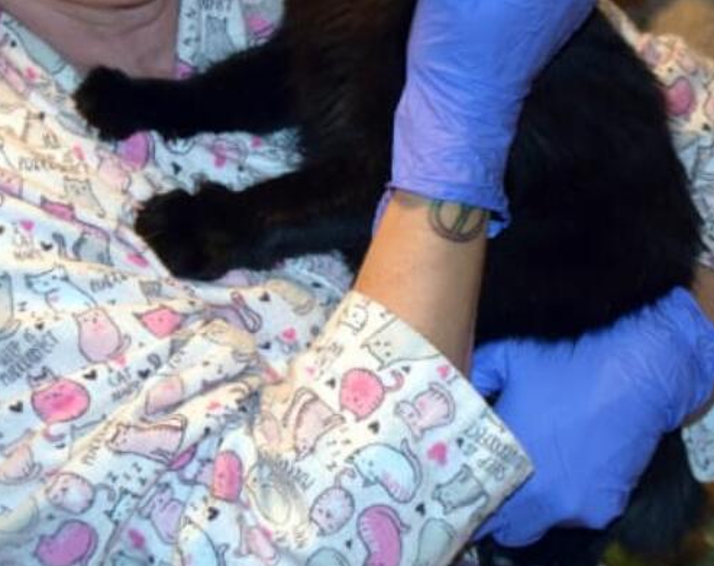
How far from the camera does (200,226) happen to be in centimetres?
128

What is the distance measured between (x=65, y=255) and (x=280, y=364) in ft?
0.57

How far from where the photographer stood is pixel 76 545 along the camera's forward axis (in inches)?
42.6

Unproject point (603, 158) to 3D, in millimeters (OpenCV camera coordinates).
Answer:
(195, -99, 1429)

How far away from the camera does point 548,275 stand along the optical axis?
1.42 metres

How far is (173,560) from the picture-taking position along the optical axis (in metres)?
1.08

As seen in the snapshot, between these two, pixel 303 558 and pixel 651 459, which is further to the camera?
pixel 651 459

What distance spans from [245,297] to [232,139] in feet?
0.64

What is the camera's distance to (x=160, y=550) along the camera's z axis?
1084mm

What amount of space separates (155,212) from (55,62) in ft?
0.49

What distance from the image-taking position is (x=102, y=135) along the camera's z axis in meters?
1.31

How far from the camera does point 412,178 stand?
1.20m

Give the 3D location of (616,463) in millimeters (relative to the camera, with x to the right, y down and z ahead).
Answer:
(195, 136, 1374)

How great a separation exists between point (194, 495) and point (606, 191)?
0.49 metres

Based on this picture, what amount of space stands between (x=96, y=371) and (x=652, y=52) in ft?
2.13

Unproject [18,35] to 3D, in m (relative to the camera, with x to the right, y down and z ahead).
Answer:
(-0.25, -0.18, 1.32)

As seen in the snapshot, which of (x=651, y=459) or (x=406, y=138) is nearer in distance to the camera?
(x=406, y=138)

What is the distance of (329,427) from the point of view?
1077mm

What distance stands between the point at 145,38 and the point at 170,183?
15 cm

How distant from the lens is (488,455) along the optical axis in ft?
3.58

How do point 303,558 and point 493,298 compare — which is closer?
point 303,558
